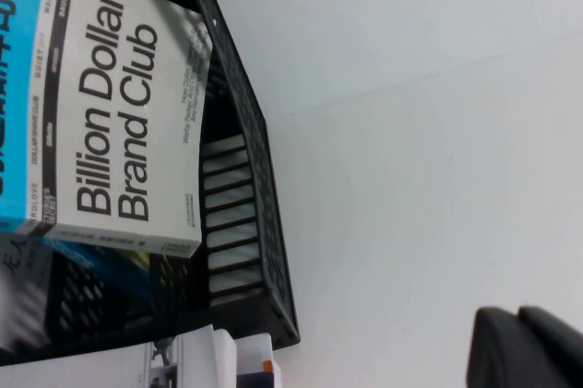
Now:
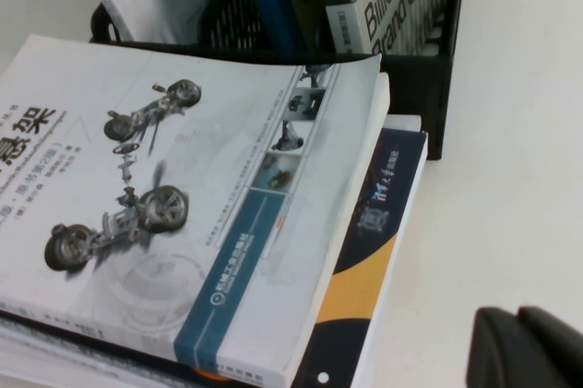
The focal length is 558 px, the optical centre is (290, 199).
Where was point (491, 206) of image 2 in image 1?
[352, 376]
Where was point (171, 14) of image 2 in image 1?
[18, 295]
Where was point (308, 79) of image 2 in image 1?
[159, 357]
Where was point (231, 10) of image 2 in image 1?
[72, 281]
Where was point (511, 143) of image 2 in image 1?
[350, 304]
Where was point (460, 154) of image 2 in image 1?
[314, 329]
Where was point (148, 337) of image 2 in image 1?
out of view
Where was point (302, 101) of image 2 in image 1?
[160, 384]
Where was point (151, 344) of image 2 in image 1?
out of view
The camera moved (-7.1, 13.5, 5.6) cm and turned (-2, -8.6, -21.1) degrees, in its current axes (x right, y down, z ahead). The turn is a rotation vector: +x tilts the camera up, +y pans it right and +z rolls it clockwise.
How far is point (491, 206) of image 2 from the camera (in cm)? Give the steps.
Same point in image 1: (352, 376)
Lens distortion: small
With the camera's turn undone = (352, 376) rotated by (2, 8.6, 21.1) degrees = (370, 384)
Parallax in y = 384 - 206 = 178 px
Pixels from centre = 384 - 199 = 185 px
Depth = (focal length · move down - pixels from centre · move ahead) / parallax = (558 · 13.5 - 185 · 5.6) / 178 = (7533 - 1036) / 178 = 6497 / 178 = 36.5 cm
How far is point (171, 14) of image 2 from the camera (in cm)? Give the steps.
Same point in image 1: (18, 295)
Lens distortion: small
With the camera's turn undone = (18, 295) rotated by (2, 8.6, 21.1) degrees = (103, 187)
Parallax in y = 187 - 14 = 173 px
Pixels from centre = 187 - 199 = -12 px
Depth = (focal length · move down - pixels from centre · move ahead) / parallax = (558 · 13.5 - (-12) · 5.6) / 173 = (7533 - (-67.2)) / 173 = 7600.2 / 173 = 43.9 cm
